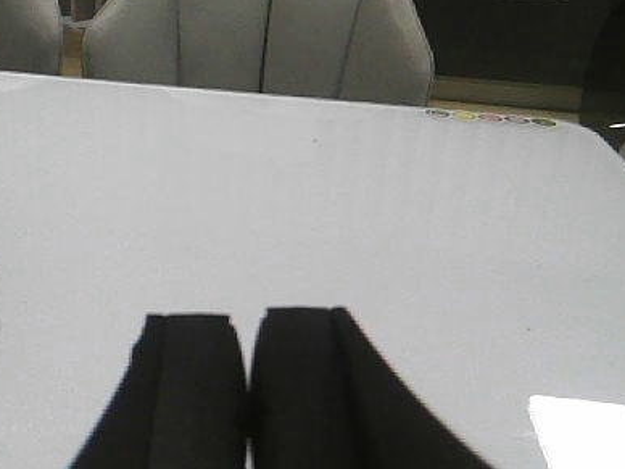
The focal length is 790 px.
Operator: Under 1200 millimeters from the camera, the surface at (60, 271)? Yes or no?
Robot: yes
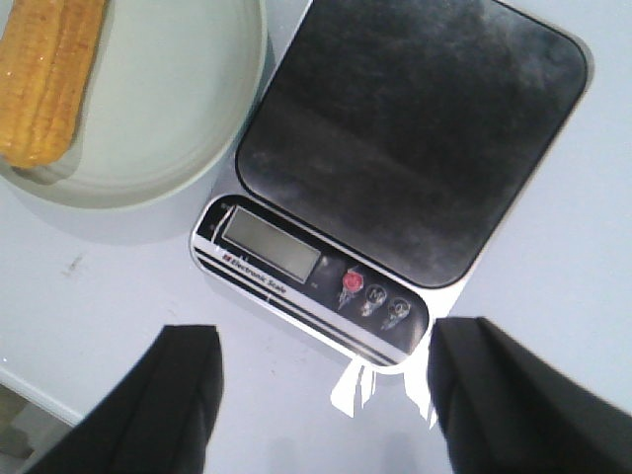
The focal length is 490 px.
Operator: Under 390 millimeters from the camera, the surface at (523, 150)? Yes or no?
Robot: yes
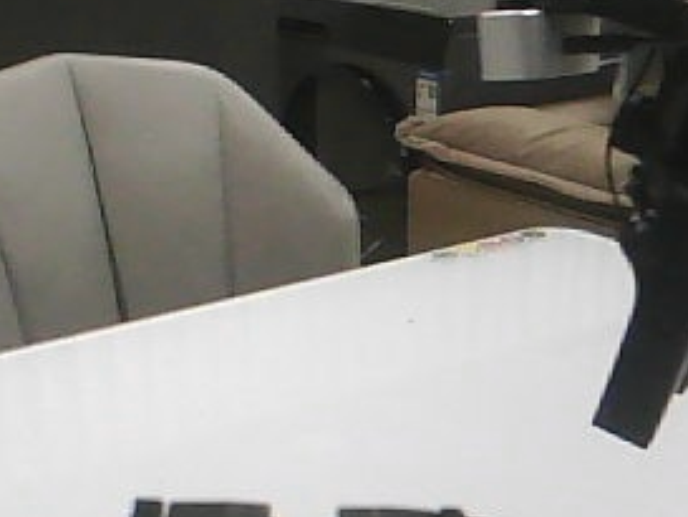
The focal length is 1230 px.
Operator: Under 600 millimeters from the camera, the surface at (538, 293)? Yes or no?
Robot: no
